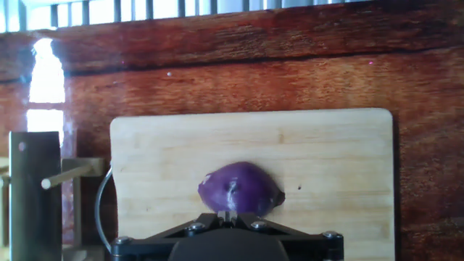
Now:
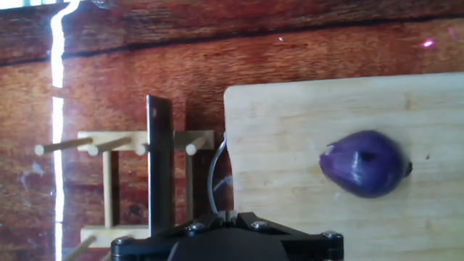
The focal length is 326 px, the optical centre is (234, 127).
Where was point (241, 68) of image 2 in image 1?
[131, 100]
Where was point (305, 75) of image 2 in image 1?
[192, 107]
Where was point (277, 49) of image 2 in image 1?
[166, 83]
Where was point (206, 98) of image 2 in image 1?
[97, 128]
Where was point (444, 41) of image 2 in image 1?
[322, 79]
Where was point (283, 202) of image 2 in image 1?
[164, 228]
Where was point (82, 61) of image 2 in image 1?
out of view
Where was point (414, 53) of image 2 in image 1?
[293, 89]
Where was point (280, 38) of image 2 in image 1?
[169, 73]
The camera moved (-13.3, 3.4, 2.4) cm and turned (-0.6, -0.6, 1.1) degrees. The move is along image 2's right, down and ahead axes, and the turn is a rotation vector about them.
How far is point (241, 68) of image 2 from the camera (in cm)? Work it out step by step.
In image 1: (131, 100)
Lens distortion: small
Without the rotation = (131, 100) rotated by (0.6, 0.6, -1.1) degrees = (134, 99)
Disparity in x = 134 - 241 = -107 px
Pixels from centre = 134 - 234 = -100 px
Depth = (focal length * move right - pixels from centre * move ahead) / disparity = (326 * (-13.3) - (-100) * 2.4) / (-107) = (-4335.8 - (-240)) / (-107) = -4095.8 / (-107) = 38.3 cm
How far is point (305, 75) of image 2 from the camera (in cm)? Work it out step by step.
In image 1: (192, 107)
Lens distortion: small
Without the rotation = (192, 107) rotated by (0.6, 0.6, -1.1) degrees = (195, 104)
Disparity in x = 195 - 305 = -110 px
Pixels from centre = 195 - 234 = -39 px
Depth = (focal length * move right - pixels from centre * move ahead) / disparity = (326 * (-13.3) - (-39) * 2.4) / (-110) = (-4335.8 - (-93.6)) / (-110) = -4242.2 / (-110) = 38.6 cm
